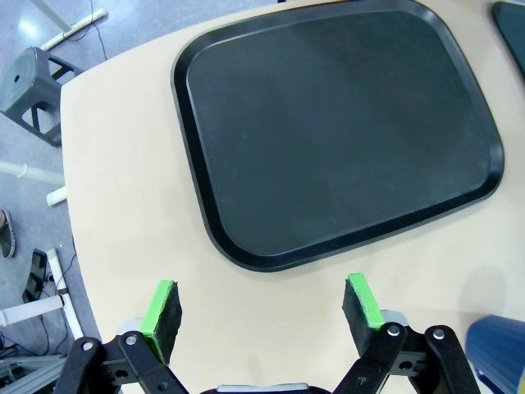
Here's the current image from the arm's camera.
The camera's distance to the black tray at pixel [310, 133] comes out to 0.284 metres.
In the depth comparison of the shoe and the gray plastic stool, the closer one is the gray plastic stool.
